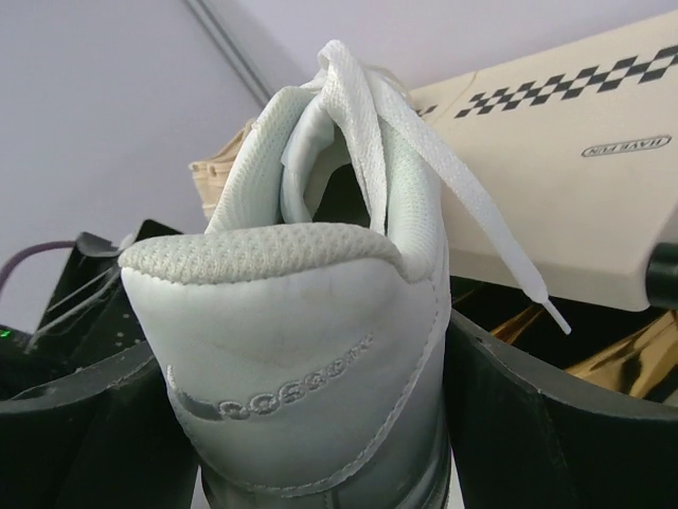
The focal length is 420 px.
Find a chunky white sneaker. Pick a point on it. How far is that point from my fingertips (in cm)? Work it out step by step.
Where the fingertips would meet: at (328, 314), depth ≈ 14.9 cm
Chunky white sneaker: at (295, 329), depth ≈ 7.7 cm
Ahead = object depth - fingertip depth = 7.7 - 14.9 = -7.2 cm
Right of the fingertips ≈ -0.4 cm
Down from the fingertips ≈ -0.7 cm
Distance = √(ahead² + right² + down²) = √((-7.2)² + (-0.4)² + (-0.7)²) = 7.2 cm
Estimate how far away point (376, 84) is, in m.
0.122
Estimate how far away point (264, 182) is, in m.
0.117
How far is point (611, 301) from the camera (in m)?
0.176
